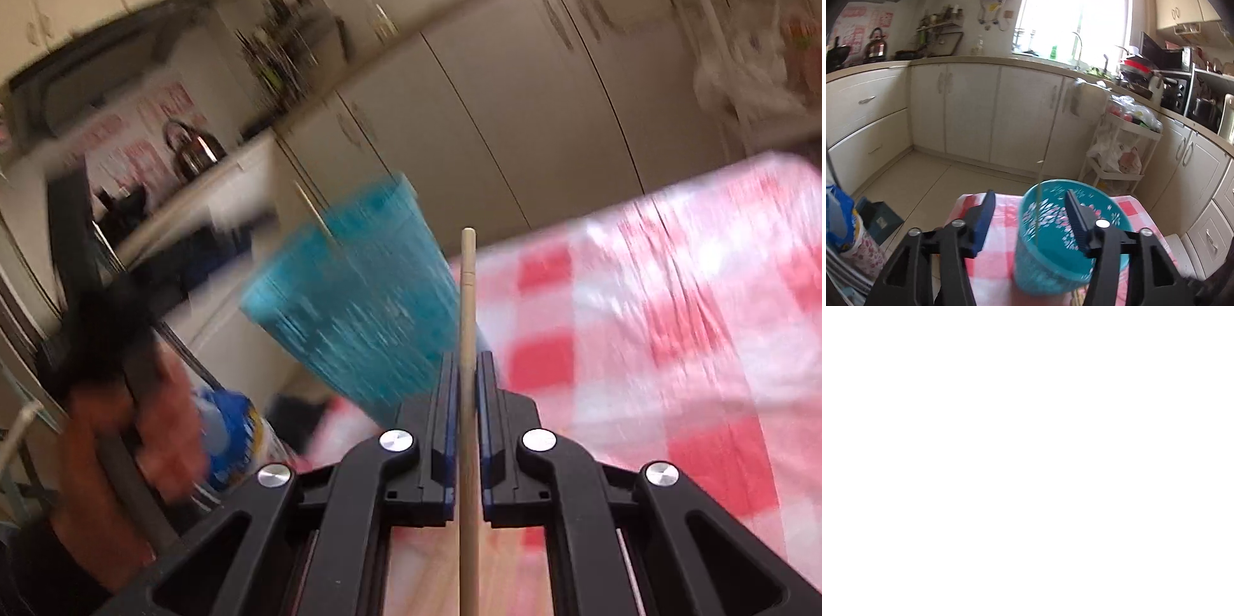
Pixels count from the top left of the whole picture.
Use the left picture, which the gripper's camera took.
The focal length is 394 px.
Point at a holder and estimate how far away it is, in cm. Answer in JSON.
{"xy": [363, 302], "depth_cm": 20.0}
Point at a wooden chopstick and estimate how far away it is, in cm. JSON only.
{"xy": [466, 352], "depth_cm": 13.0}
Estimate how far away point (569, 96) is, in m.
0.913
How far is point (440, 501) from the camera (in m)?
0.065
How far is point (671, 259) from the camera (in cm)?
29.7
